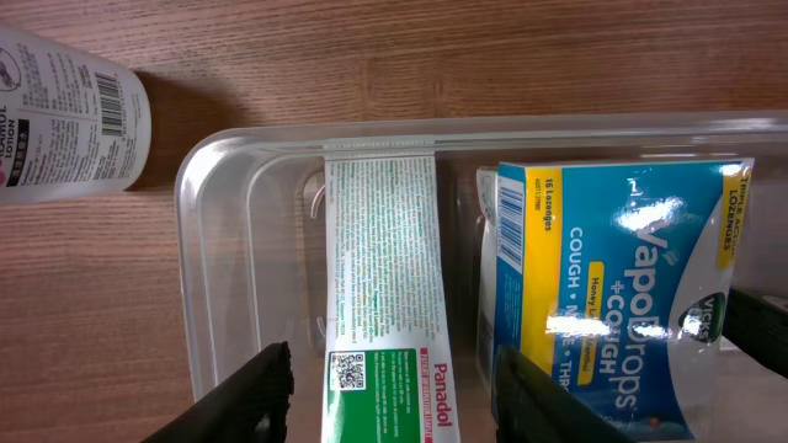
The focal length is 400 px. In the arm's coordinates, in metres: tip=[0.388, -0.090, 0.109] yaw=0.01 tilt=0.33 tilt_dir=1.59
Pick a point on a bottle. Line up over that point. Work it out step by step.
Bottle: pixel (75, 106)
Spot straight below the gripper: (393, 288)
Offset right in the picture ≈ -0.127 m
Offset up in the picture ≈ 0.069 m
Picture right, in the arm's axes = (cos(yaw), sin(yaw)) = (cos(0.01), sin(0.01)) = (1.000, 0.010)
Picture up, in the arm's axes = (-sin(yaw), cos(yaw)) = (-0.010, 1.000)
Move = offset right × picture right + offset up × picture up = -0.127 × (1.000, 0.010) + 0.069 × (-0.010, 1.000) = (-0.128, 0.068) m
Target = tip + move = (0.388, -0.090) + (-0.128, 0.068) = (0.260, -0.022) m
Length of the move = √((-0.128)² + 0.068²) = 0.145 m
Lined up already (within 0.02 m)? 0.145 ≥ 0.02, so no
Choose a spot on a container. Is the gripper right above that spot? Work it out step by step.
Container: pixel (234, 302)
Spot straight below the gripper: (393, 288)
Offset right in the picture ≈ -0.054 m
Offset up in the picture ≈ 0.001 m
Picture right, in the arm's axes = (cos(yaw), sin(yaw)) = (cos(0.01), sin(0.01)) = (1.000, 0.010)
Picture up, in the arm's axes = (-sin(yaw), cos(yaw)) = (-0.010, 1.000)
Move = offset right × picture right + offset up × picture up = -0.054 × (1.000, 0.010) + 0.001 × (-0.010, 1.000) = (-0.054, 0.000) m
Target = tip + move = (0.388, -0.090) + (-0.054, 0.000) = (0.334, -0.090) m
Length of the move = √((-0.054)² + 0.000²) = 0.054 m
Lined up (within 0.02 m)? 0.054 ≥ 0.02, so no
